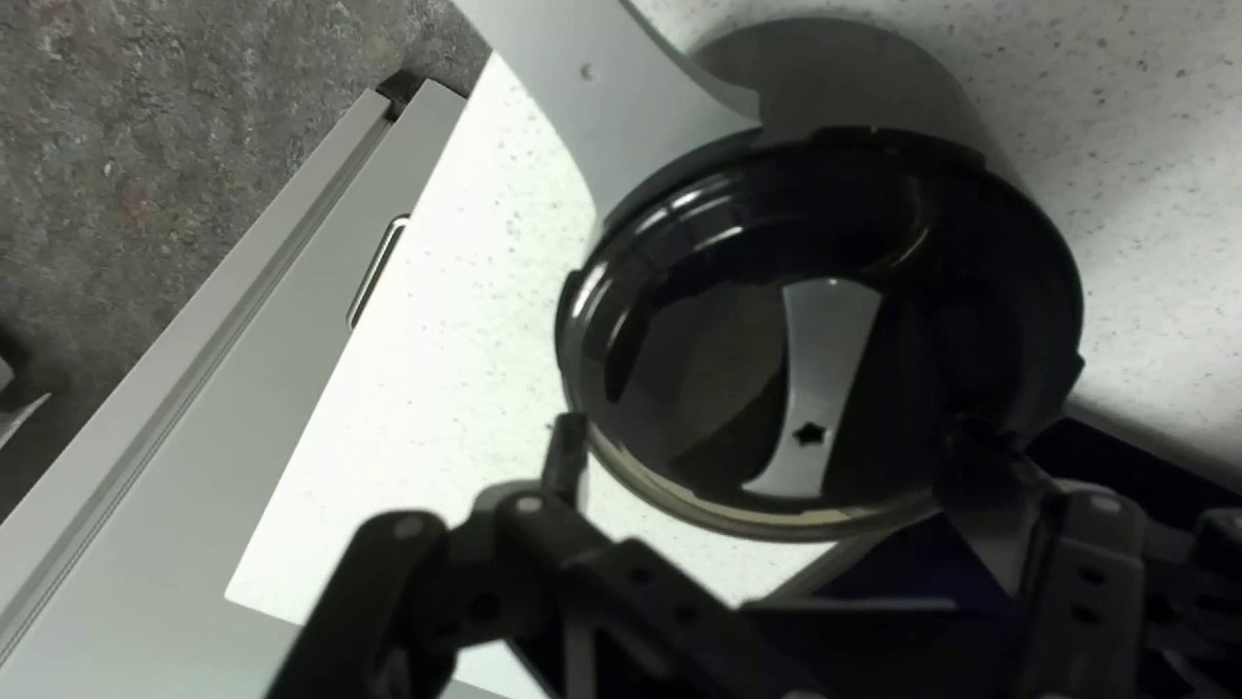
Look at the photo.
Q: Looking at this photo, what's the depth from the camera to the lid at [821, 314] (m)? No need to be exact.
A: 0.13 meters
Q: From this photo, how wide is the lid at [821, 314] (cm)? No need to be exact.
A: 10 centimeters
